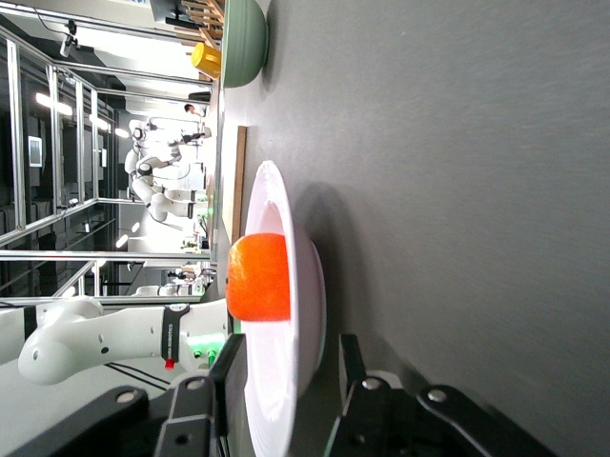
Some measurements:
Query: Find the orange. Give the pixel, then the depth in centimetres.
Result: 259,277, 25 cm
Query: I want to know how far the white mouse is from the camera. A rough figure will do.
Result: White mouse not found.
